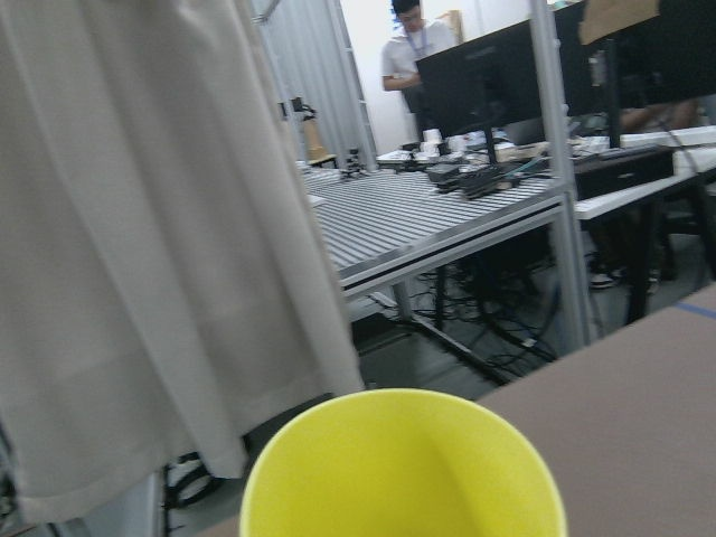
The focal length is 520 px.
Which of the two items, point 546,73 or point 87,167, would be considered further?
point 546,73

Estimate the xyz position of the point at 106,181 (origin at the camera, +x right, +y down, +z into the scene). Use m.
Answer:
(-0.249, -0.088, 0.514)

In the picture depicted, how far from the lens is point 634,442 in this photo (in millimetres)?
365

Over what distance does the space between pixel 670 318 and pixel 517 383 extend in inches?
6.60

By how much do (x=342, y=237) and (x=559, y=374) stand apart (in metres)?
0.86

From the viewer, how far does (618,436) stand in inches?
14.76

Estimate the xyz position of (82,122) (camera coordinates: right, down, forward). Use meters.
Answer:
(-0.264, -0.142, 0.496)

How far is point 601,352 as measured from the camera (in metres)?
0.48

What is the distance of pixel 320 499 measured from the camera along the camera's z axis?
150mm

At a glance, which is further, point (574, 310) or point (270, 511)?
point (574, 310)

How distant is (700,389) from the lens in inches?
15.58

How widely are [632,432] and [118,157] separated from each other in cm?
51.5

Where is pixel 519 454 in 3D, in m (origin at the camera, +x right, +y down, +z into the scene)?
(0.043, 0.049, 0.139)

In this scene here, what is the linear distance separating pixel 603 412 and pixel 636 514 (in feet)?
0.33

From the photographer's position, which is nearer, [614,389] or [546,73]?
[614,389]

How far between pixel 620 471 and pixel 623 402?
7.8 cm

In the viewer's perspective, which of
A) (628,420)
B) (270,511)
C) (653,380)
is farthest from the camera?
(653,380)

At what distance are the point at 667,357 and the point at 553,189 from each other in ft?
2.46

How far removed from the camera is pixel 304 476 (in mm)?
147

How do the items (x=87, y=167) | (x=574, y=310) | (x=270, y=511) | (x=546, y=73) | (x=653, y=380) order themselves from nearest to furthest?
(x=270, y=511)
(x=653, y=380)
(x=87, y=167)
(x=546, y=73)
(x=574, y=310)

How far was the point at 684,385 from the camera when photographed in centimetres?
40.6

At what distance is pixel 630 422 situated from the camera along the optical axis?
0.39 meters

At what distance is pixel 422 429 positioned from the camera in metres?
0.16
